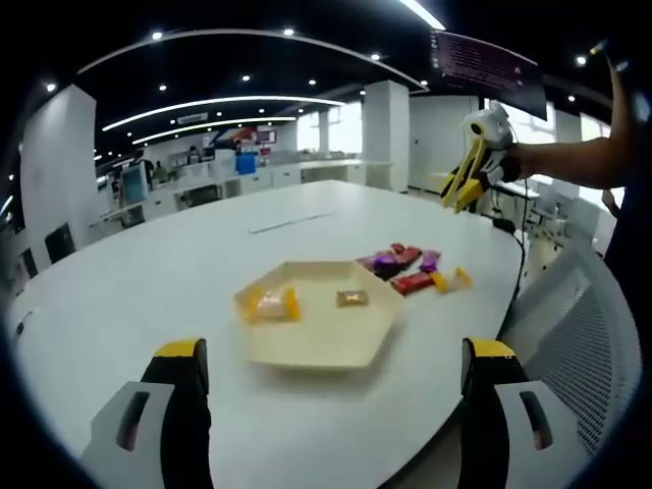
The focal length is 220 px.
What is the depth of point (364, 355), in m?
0.218
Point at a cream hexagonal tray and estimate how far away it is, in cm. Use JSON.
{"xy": [317, 335], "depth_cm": 24.6}
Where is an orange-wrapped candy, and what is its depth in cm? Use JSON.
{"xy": [269, 304], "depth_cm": 26.7}
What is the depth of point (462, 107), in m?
3.313
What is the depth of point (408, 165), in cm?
437.9
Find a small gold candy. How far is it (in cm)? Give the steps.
Pixel: (350, 299)
Opposite edges: (336, 299), (367, 297)
Apparent size = sqrt((367 - 336)**2 + (299 - 297)**2) = 31 px
Physical size ~ 4.5 cm
Distance from the camera = focal length * physical size / apparent size = 220 * 4.5 / 31 = 31.9 cm
